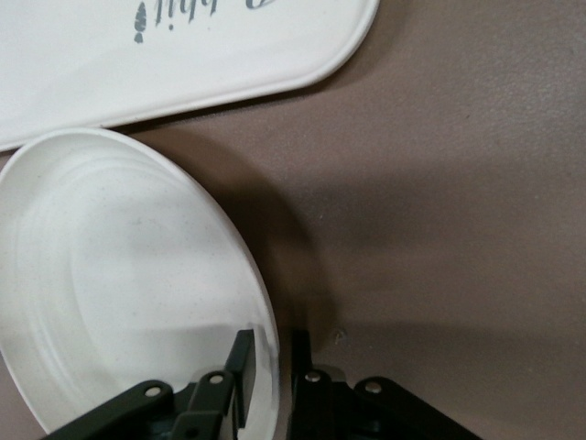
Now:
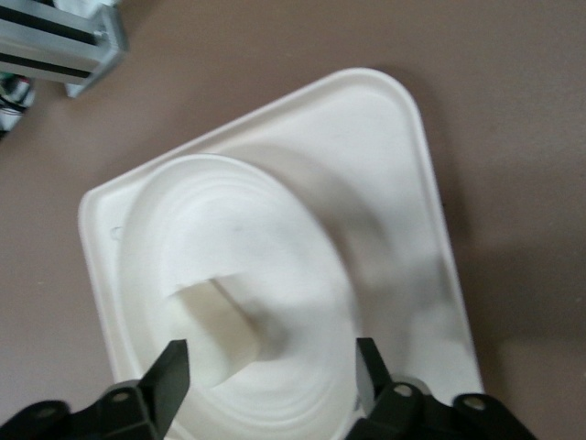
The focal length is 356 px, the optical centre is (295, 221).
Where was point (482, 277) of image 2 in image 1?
out of view
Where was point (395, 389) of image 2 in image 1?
on the gripper
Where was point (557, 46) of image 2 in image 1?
out of view
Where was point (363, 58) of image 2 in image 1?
out of view
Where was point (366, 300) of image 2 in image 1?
out of view
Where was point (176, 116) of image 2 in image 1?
out of view
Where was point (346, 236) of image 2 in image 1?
out of view
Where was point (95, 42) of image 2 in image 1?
out of view
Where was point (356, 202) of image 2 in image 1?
out of view
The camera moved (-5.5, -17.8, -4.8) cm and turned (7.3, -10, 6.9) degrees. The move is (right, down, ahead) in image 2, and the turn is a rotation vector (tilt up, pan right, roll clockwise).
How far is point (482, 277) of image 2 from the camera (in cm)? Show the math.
Same point in image 1: out of view, so can't triangulate
Estimated depth ≈ 16.5 cm
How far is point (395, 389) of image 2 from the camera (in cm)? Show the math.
Same point in image 1: it moves with the camera, so can't triangulate
Estimated depth ≈ 11.0 cm
